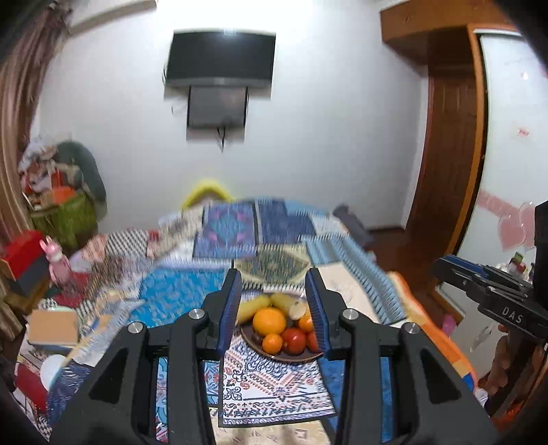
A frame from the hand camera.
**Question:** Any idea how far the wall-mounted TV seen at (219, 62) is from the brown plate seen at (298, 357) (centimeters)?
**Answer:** 155 centimetres

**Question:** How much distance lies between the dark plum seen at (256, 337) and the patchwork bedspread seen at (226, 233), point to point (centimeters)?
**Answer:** 41 centimetres

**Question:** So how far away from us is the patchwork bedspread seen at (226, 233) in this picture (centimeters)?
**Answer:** 70 centimetres

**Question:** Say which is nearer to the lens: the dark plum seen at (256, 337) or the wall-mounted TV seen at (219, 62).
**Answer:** the dark plum

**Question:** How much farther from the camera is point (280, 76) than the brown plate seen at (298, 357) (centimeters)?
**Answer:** 95 centimetres

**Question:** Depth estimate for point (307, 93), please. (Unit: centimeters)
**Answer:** 137 centimetres

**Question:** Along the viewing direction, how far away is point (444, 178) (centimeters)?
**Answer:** 155 centimetres

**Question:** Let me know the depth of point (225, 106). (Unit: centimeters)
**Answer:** 121 centimetres

